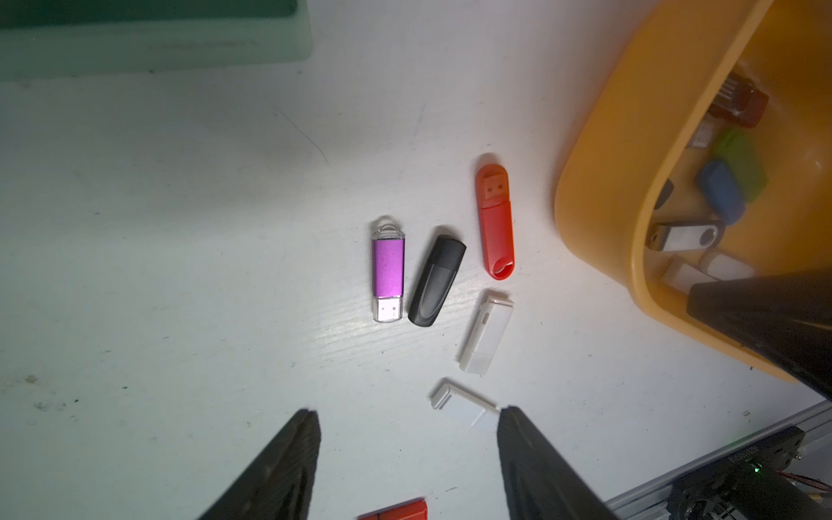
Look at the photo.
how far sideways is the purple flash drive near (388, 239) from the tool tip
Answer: left 1.3 cm
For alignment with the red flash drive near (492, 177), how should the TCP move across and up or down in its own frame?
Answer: right 4.2 cm / up 5.4 cm
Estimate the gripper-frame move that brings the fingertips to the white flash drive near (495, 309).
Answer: right 5.2 cm / down 2.2 cm / forward 8.7 cm
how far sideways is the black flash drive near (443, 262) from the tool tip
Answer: right 1.7 cm
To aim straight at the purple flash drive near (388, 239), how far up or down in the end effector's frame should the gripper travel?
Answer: up 2.7 cm
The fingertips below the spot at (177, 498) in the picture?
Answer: no
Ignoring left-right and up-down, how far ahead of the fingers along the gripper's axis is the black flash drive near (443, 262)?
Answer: 8.1 cm
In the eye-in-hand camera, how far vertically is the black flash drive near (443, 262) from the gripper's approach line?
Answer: up 1.2 cm
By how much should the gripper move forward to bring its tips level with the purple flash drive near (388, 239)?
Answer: 7.7 cm
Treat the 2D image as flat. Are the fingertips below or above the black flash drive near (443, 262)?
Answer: below
